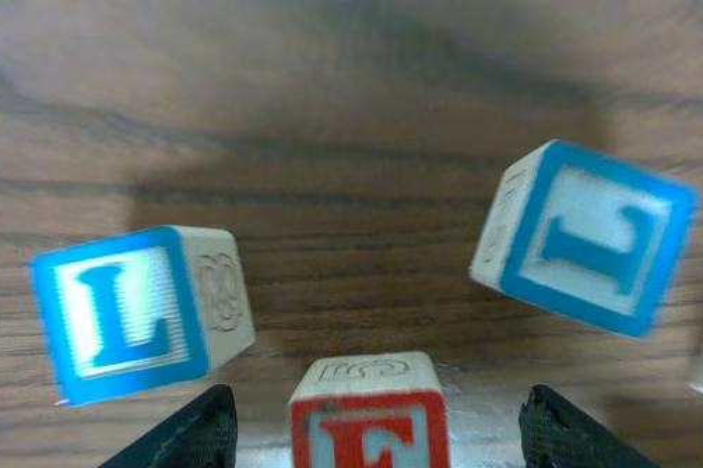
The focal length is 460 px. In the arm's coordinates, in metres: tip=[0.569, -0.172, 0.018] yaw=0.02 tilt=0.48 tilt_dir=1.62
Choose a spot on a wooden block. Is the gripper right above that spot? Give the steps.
Wooden block: at (366, 407)
Spot straight below the gripper: (370, 412)
Offset right in the image ~ 0.000 m
Offset up in the image ~ 0.004 m
Image right, in the arm's axes = (cos(yaw), sin(yaw)) = (cos(0.02), sin(0.02)) = (1.000, 0.020)
Image up, in the arm's axes = (-sin(yaw), cos(yaw)) = (-0.020, 1.000)
Move = offset right * image right + offset up * image up = 0.000 * (1.000, 0.020) + 0.004 * (-0.020, 1.000) = (0.000, 0.004) m
New position = tip + move = (0.569, -0.172) + (0.000, 0.004) = (0.569, -0.168) m
Distance to move = sqrt(0.000**2 + 0.004**2) = 0.004 m
Lined up (within 0.02 m)? 0.004 < 0.02, so yes
